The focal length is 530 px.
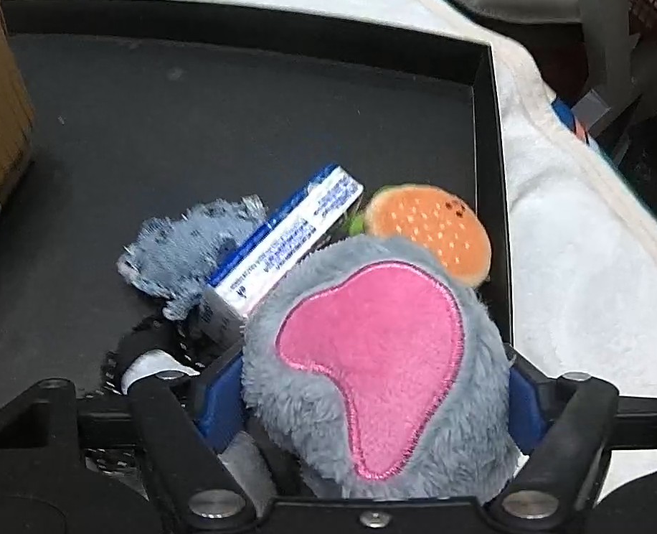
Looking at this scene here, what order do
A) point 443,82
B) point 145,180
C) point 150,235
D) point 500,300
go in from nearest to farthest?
point 500,300 < point 150,235 < point 145,180 < point 443,82

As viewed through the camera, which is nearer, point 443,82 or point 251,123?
point 251,123

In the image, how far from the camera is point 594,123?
0.608 m

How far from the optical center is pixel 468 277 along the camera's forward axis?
0.211m

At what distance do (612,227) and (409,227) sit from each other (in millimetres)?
128

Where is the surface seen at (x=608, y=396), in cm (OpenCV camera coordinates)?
(4.9, 2.4, 8.3)

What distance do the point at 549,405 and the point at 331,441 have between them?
4.2cm

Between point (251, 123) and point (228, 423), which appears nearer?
point (228, 423)

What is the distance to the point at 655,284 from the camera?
0.241 metres

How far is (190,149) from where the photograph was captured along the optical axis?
0.909 ft

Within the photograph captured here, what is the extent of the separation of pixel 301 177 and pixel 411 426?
190 mm

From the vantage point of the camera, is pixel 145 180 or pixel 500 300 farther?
pixel 145 180

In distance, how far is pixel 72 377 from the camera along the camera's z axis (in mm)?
204

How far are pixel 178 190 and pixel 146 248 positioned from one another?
49mm

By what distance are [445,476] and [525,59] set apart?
0.961 ft

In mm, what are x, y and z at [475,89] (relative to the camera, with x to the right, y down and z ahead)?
(91, -110, 312)

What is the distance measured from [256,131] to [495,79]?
0.139 m

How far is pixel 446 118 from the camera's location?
30.3 cm

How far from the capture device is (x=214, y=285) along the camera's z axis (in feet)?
0.577

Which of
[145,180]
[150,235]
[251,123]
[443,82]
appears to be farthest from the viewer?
[443,82]

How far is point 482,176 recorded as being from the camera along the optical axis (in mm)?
269

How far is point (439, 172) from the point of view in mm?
279

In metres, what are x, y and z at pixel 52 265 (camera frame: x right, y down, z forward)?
(-0.133, 0.002, 0.233)
